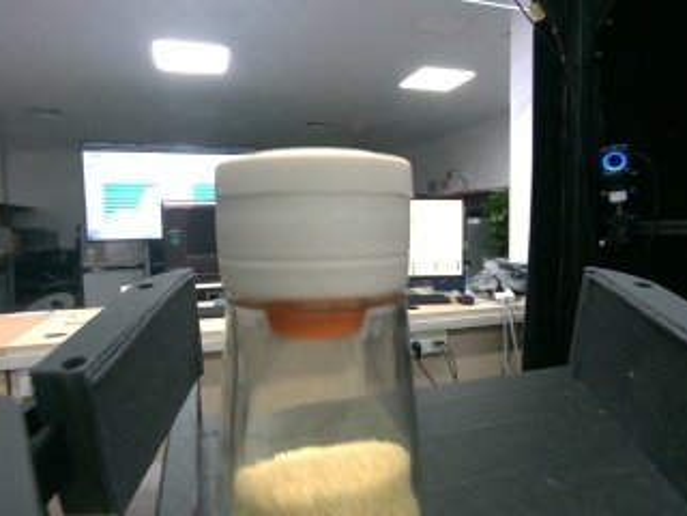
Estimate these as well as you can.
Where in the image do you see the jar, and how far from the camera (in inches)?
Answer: [312, 246], 4 in
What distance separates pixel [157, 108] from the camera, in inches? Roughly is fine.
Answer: approximately 190 in
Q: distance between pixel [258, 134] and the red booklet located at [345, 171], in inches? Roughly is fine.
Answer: I'd need a view that shows the red booklet, and this one doesn't.
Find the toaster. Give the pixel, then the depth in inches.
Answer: I don't see the toaster anywhere in the frame.
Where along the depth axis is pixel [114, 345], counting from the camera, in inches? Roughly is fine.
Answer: approximately 3 in
